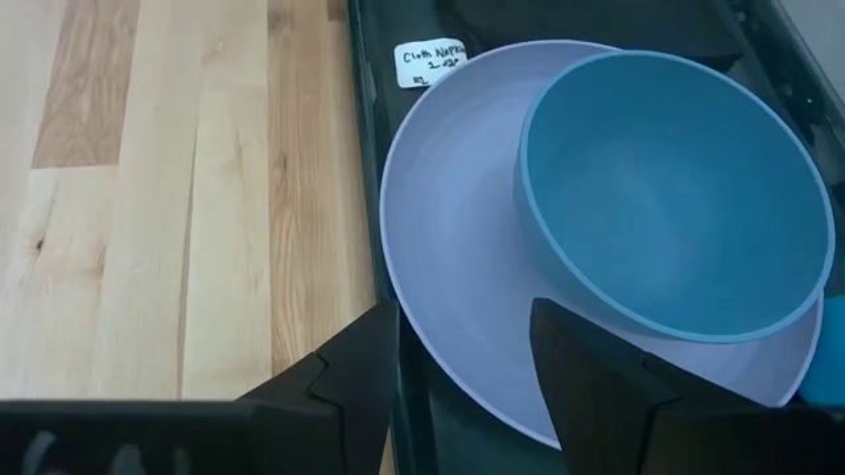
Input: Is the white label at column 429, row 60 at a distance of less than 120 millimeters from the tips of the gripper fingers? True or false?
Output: false
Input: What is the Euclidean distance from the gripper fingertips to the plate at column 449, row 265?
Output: 135 millimeters
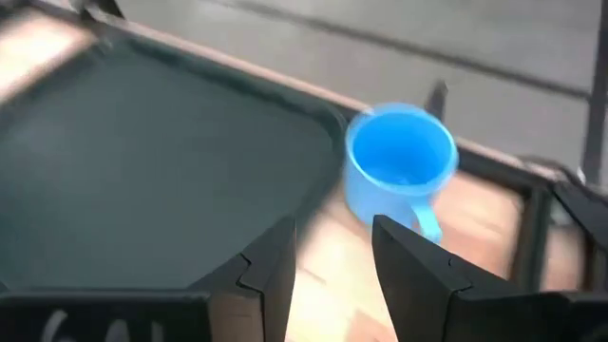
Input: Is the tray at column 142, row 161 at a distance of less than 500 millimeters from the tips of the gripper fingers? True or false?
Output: true
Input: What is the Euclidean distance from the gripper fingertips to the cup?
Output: 227 millimeters
